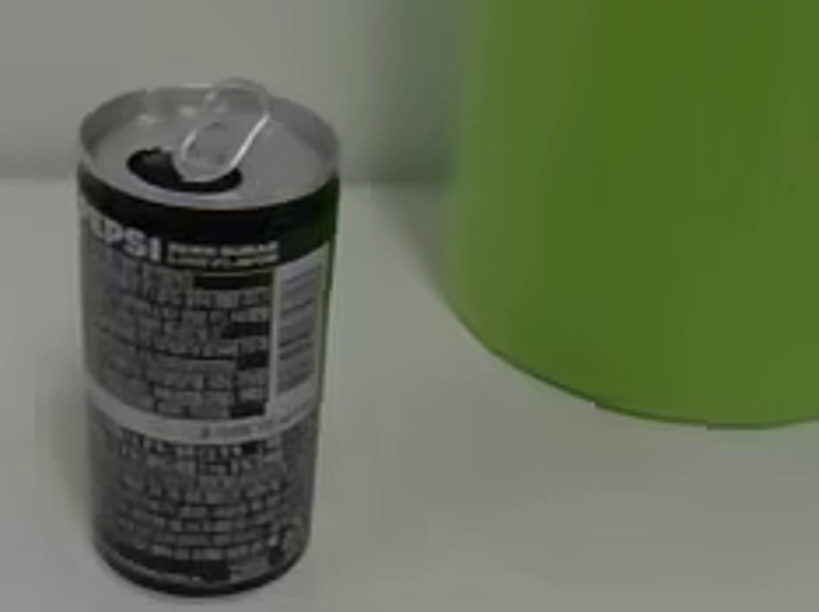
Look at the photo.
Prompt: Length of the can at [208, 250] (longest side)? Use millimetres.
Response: 111 millimetres

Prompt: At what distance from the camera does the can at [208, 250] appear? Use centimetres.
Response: 26.0 centimetres

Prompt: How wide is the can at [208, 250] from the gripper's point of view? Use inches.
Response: 1.9 inches

